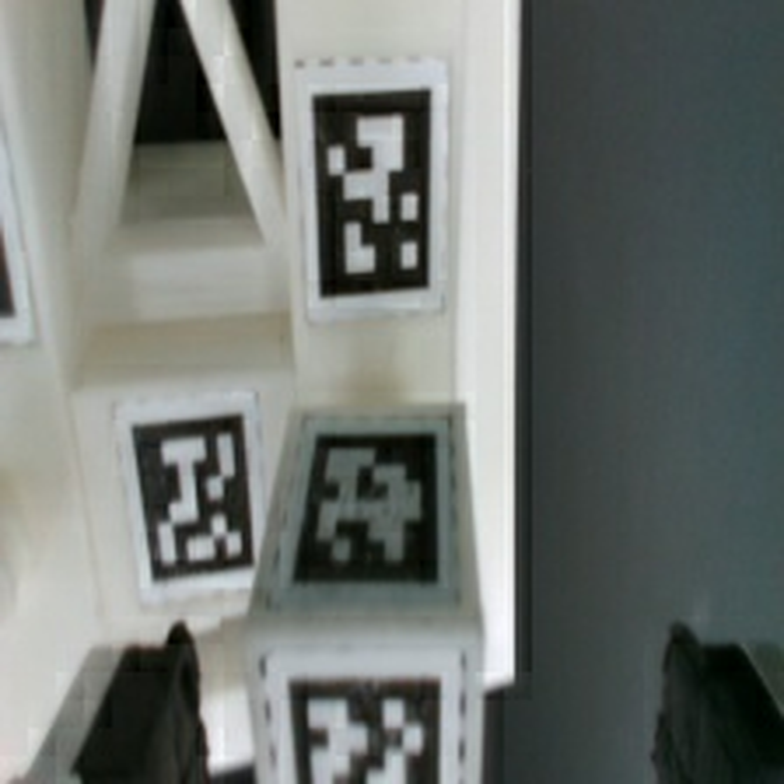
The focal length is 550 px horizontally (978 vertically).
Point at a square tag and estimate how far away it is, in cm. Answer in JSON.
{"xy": [190, 467], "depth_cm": 10.8}
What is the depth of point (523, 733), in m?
0.275
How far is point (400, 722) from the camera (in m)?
0.077
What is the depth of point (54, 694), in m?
0.117
